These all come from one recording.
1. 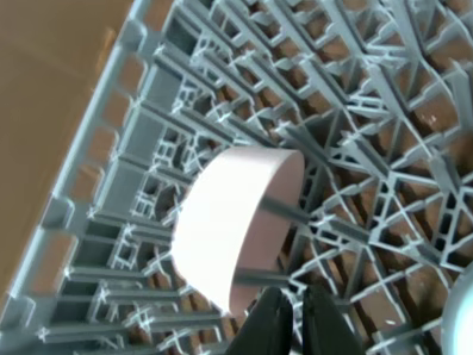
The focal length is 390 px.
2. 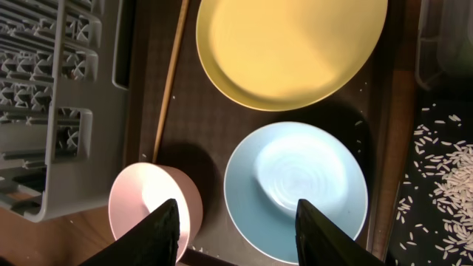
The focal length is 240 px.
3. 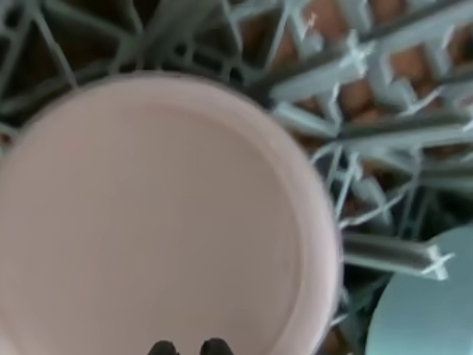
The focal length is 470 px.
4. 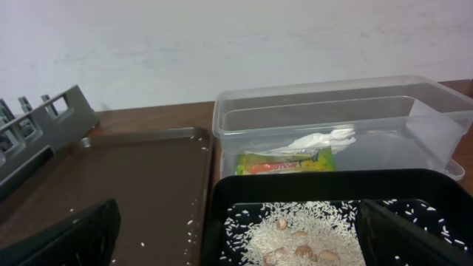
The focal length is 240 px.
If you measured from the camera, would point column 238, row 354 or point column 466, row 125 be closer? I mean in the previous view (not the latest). point column 238, row 354
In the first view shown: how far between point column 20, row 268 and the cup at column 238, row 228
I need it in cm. 25.8
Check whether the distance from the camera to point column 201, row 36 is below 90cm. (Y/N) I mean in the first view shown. Y
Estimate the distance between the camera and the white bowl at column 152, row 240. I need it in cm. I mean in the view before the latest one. 13.3
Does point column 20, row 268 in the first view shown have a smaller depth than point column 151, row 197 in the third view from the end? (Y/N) N
